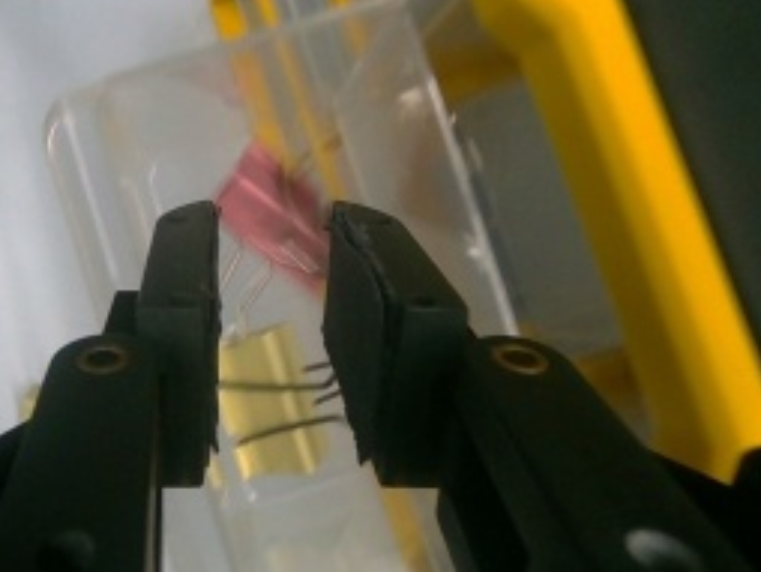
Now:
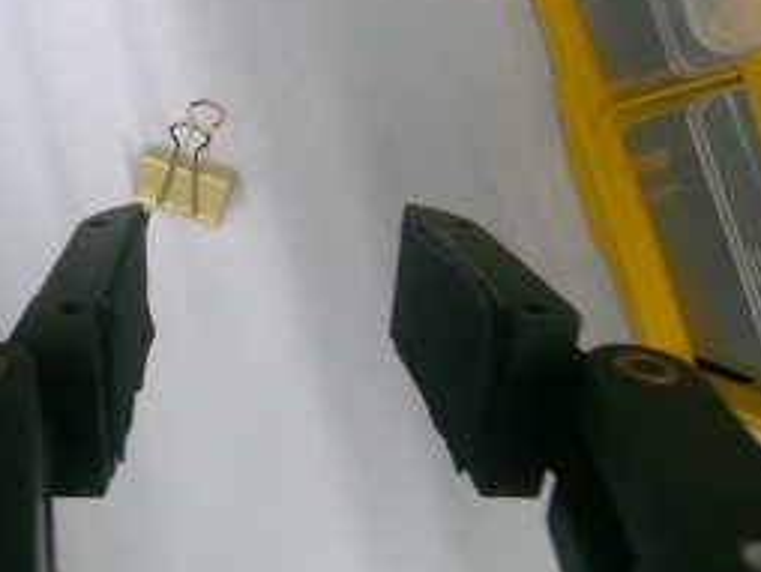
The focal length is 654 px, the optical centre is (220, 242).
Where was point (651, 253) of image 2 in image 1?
hidden
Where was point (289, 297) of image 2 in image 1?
hidden
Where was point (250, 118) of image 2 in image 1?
hidden
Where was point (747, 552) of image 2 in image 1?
on the gripper
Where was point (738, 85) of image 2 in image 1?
hidden
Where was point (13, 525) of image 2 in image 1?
on the gripper
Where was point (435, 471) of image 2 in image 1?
out of view
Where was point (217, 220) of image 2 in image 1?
hidden
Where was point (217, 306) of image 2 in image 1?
hidden
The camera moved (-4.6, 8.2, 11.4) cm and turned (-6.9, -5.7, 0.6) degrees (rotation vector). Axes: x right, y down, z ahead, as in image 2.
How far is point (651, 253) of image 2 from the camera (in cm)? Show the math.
In image 1: hidden, so can't triangulate
Depth ≈ 28.1 cm
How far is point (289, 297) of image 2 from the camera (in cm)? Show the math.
In image 1: hidden, so can't triangulate
Depth ≈ 31.8 cm
